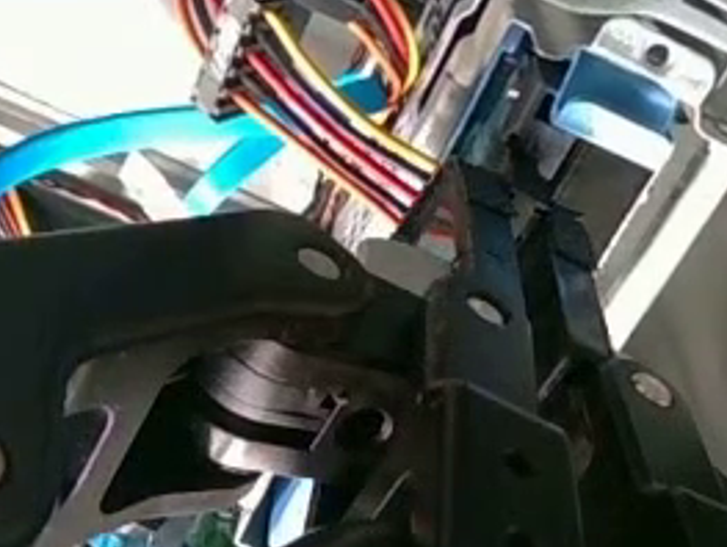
What distance is there between the spot at x=498, y=87 and the spot at x=216, y=487, in cm? Leave out the unit.
8.1
how far away is the spot at x=565, y=169 from the camera in this shot
Give it in cm. Leave out the unit.
15.9
Which has more distance from the camera: the spot at x=526, y=31 or the spot at x=681, y=291?
spot at x=681, y=291
Determine whether the spot at x=216, y=487 is located at a distance greater than 6.3 cm from the camera. True or false?
true
What's the range from the camera to the spot at x=656, y=95, in cm? Leave out the unit.
14.9
Along the viewing direction, how far away is the spot at x=498, y=87, in cm? Leave out the unit.
16.2
how far between the spot at x=656, y=95 and the spot at x=681, y=291
Give it in cm. Leave out the unit.
16.5
how far away is the spot at x=150, y=87 from the camera in this shot
Give it in cm. Leave out the unit.
32.0
